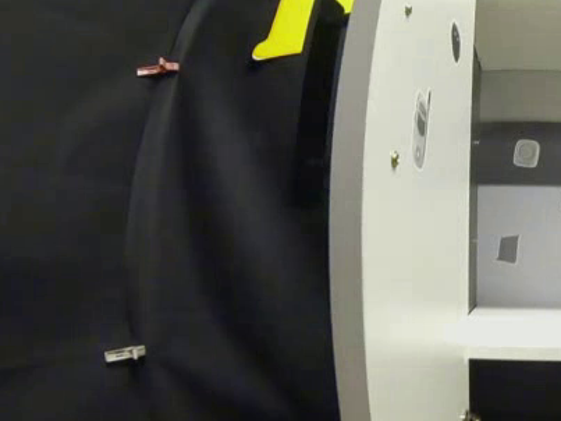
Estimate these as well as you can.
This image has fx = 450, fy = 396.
If you measured straight from the spot at 549,328 to the spot at 231,172 with a ruler, what would you get? (in meters)
0.74 m
What is the depth separation between the spot at 430,319 and the spot at 231,172, the farther of the two? (in meters)
0.72 m
What depth would a depth sensor at the camera report for the spot at 173,113? (in meters)
1.04 m
What's the 3D distance the spot at 430,319 to the spot at 170,149? (in meters)
0.88 m
